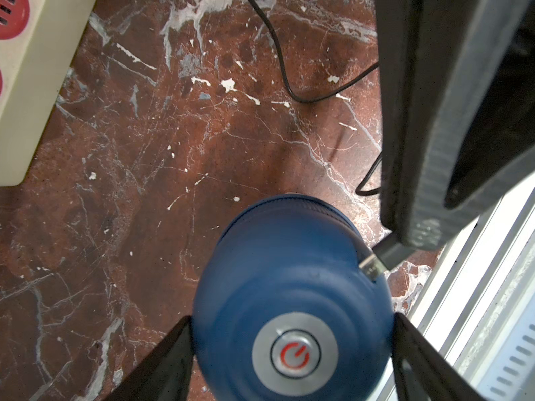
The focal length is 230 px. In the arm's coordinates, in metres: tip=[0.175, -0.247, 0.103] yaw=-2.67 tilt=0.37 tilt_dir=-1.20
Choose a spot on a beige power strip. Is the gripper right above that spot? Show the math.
Beige power strip: at (33, 57)
Spot straight below the gripper: (289, 326)
Offset right in the picture ≈ -0.163 m
Offset up in the picture ≈ 0.132 m
Picture right, in the arm's axes = (cos(yaw), sin(yaw)) = (cos(-2.67), sin(-2.67)) = (-0.891, -0.454)
Picture up, in the arm's axes = (-sin(yaw), cos(yaw)) = (0.454, -0.891)
Move = offset right * picture right + offset up * picture up = -0.163 * (-0.891, -0.454) + 0.132 * (0.454, -0.891) = (0.205, -0.044) m
Goal = tip + move = (0.175, -0.247) + (0.205, -0.044) = (0.380, -0.291) m
Length of the move = sqrt(0.205^2 + (-0.044)^2) = 0.210 m
Lined up (within 0.02 m)? 0.210 >= 0.02, so no
